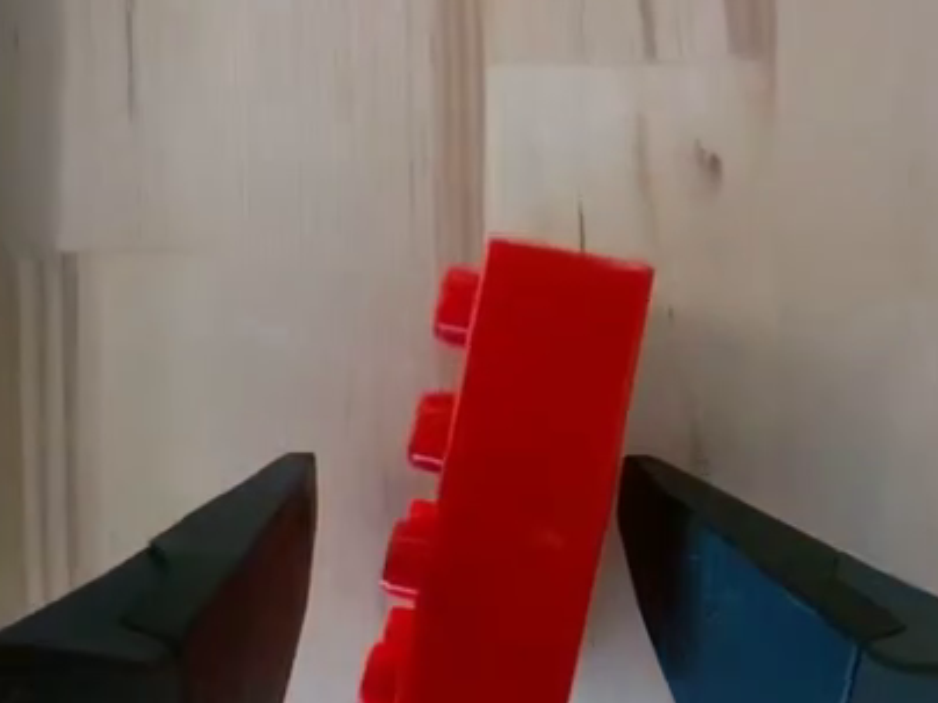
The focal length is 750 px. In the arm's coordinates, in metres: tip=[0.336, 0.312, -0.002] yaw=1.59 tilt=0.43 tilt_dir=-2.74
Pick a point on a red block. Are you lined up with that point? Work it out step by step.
Red block: pixel (528, 472)
Going straight down, the gripper lands at: (481, 493)
Error right in the image ≈ 0.008 m
Error up in the image ≈ 0.006 m
Image right, in the arm's axes = (cos(yaw), sin(yaw)) = (cos(1.59), sin(1.59)) = (-0.019, 1.000)
Image up, in the arm's axes = (-sin(yaw), cos(yaw)) = (-1.000, -0.019)
Move = error right * image right + error up * image up = 0.008 * (-0.019, 1.000) + 0.006 * (-1.000, -0.019) = (-0.006, 0.008) m
New position = tip + move = (0.336, 0.312) + (-0.006, 0.008) = (0.330, 0.320) m
Length of the move = sqrt((-0.006)^2 + 0.008^2) = 0.010 m
Lined up (within 0.02 m)? 0.010 < 0.02, so yes
